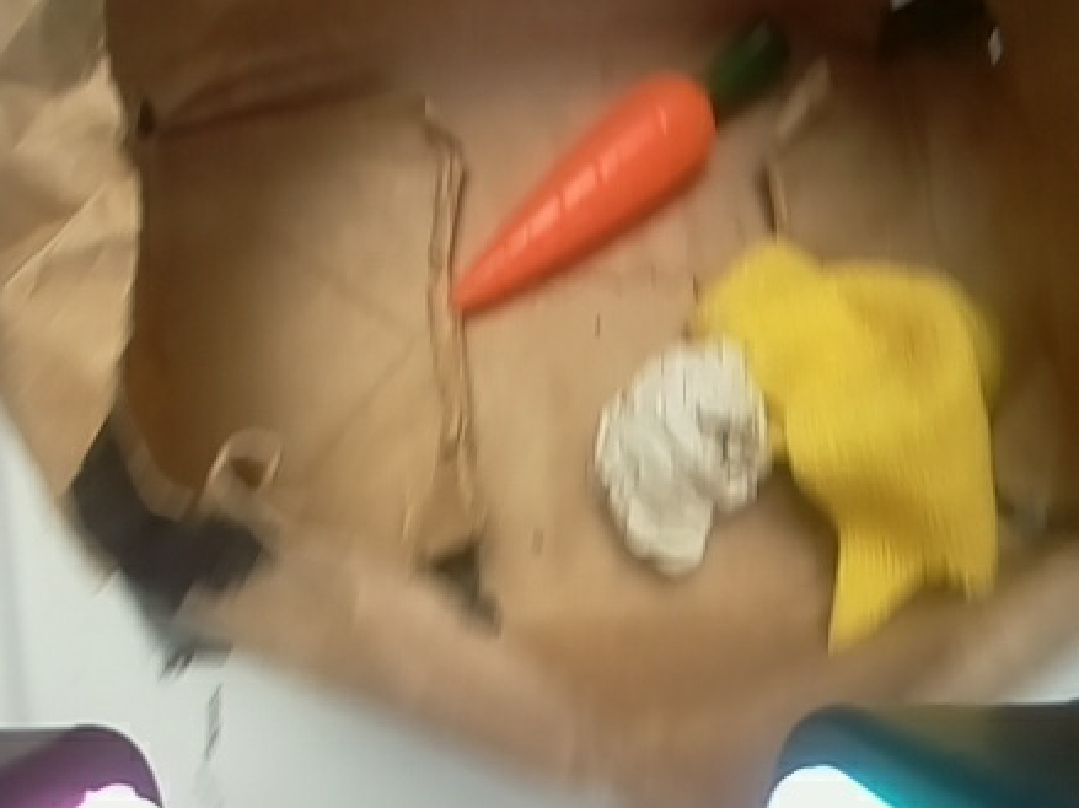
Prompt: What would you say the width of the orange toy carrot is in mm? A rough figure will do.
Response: Around 32 mm.

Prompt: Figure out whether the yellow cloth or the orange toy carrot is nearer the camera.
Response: The yellow cloth.

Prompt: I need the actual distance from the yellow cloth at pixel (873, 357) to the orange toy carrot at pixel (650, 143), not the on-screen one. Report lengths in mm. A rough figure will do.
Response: Around 94 mm.

